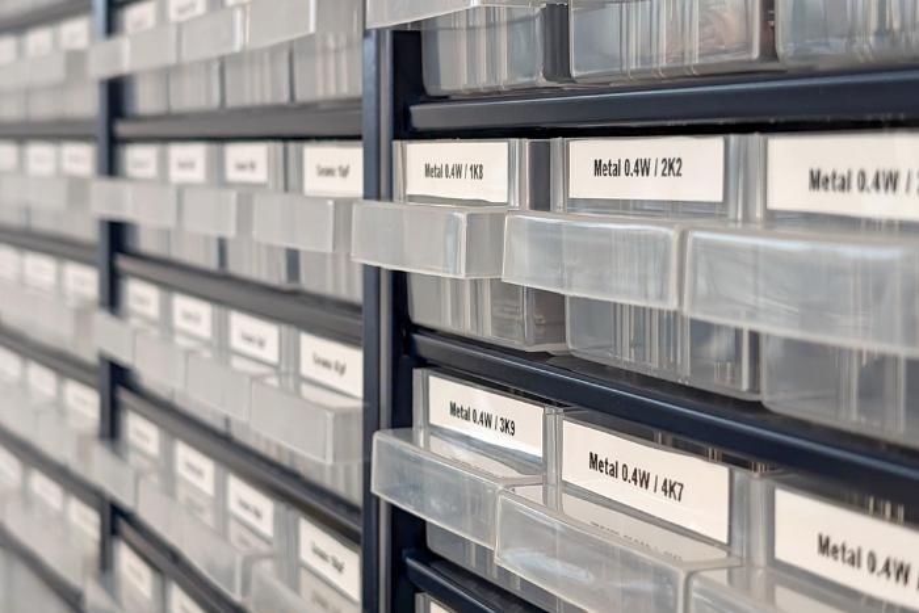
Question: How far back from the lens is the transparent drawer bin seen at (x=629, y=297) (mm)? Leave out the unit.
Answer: 444

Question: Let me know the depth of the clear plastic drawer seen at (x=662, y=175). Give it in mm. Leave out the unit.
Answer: 461

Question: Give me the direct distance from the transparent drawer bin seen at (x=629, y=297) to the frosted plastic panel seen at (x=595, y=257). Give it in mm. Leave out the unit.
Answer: 17

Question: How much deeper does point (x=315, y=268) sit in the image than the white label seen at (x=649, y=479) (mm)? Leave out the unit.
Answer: 178

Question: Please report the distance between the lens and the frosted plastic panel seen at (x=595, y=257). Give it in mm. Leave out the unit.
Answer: 456

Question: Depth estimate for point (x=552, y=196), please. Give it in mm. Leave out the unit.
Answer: 506

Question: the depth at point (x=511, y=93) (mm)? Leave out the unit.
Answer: 526

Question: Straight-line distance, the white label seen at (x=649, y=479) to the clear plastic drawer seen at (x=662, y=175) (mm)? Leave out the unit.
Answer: 74

